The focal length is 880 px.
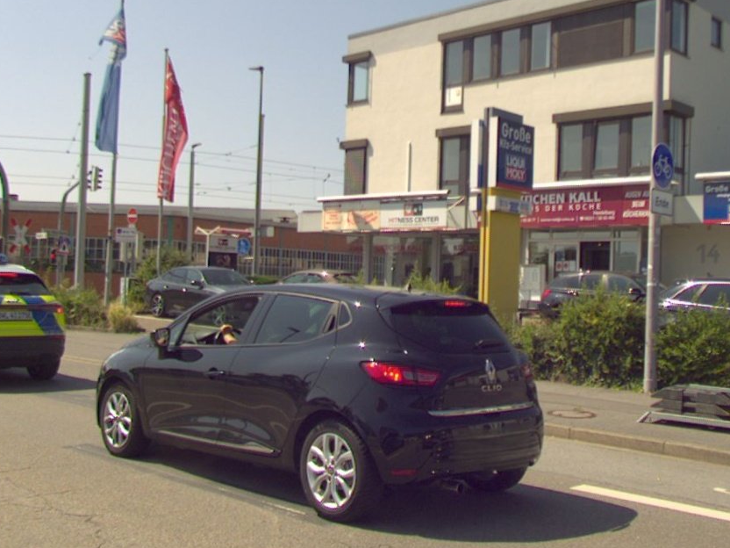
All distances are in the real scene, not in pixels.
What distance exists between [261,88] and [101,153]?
39.6 ft

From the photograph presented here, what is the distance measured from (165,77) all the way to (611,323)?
1885 cm

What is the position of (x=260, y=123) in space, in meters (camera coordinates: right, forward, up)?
(-4.34, 36.10, 6.07)

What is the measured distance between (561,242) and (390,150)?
9.22 meters

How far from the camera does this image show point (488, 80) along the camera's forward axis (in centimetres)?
3061

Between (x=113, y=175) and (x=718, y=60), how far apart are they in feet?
63.9

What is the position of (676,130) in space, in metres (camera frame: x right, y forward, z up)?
(10.35, 29.07, 4.64)

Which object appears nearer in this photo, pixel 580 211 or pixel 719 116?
pixel 580 211

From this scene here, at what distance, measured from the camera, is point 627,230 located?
2539cm

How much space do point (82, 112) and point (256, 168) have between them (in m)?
6.30

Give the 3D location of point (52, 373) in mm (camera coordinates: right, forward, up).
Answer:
(-4291, 11986, -1321)

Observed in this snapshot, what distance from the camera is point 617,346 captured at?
11.9 meters

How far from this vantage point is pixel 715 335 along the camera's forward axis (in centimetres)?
1119

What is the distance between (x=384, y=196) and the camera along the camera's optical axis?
3397cm

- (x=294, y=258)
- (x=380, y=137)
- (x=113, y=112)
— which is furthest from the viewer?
(x=294, y=258)

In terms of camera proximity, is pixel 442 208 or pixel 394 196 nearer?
pixel 442 208

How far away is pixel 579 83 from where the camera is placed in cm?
2794

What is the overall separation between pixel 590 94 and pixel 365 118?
10.1 metres

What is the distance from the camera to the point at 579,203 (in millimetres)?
25087

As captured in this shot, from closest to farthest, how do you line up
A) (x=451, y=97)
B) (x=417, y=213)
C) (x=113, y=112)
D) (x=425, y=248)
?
(x=113, y=112), (x=417, y=213), (x=451, y=97), (x=425, y=248)

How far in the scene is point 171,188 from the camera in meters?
26.5

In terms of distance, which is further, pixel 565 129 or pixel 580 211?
pixel 565 129

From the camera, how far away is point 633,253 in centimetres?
2518
